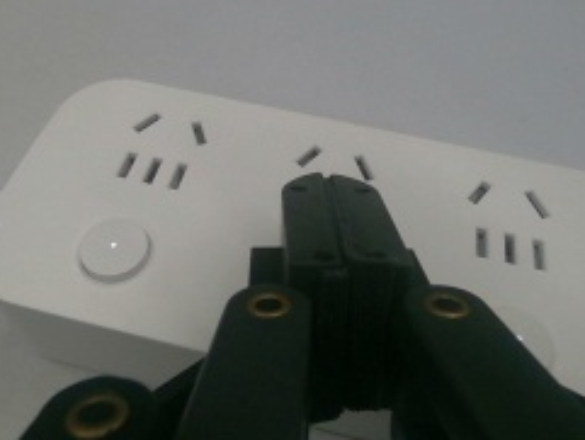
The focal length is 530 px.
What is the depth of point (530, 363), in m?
0.061
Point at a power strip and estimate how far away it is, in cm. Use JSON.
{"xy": [430, 224], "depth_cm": 12.2}
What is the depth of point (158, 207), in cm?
12.1
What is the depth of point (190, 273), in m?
0.112
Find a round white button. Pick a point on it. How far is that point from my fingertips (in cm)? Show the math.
Where the fingertips would meet: at (307, 227), depth: about 11.2 cm
Round white button: at (115, 251), depth: about 11.2 cm
Ahead = object depth - fingertip depth = 11.2 - 11.2 = 0.0 cm
Right of the fingertips: about -4.1 cm
Down from the fingertips: about 0.5 cm
Straight-line distance = sqrt(ahead^2 + right^2 + down^2) = sqrt(0.0^2 + (-4.1)^2 + 0.5^2) = 4.1 cm
